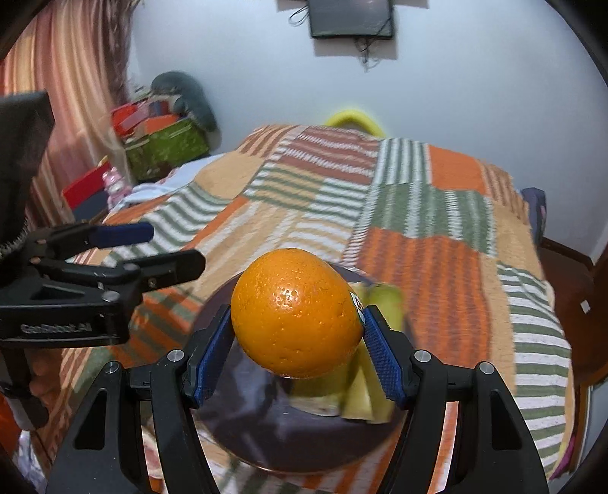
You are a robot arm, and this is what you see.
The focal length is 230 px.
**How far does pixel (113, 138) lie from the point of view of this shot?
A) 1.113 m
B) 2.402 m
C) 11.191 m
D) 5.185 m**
A

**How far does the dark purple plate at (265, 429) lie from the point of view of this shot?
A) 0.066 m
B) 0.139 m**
B

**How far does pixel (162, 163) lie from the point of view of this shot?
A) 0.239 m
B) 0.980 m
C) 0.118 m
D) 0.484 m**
B

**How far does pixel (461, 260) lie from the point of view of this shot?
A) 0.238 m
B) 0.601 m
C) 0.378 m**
A

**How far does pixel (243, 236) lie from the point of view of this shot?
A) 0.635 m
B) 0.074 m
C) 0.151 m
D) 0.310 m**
D

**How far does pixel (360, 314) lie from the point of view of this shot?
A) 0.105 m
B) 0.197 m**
A

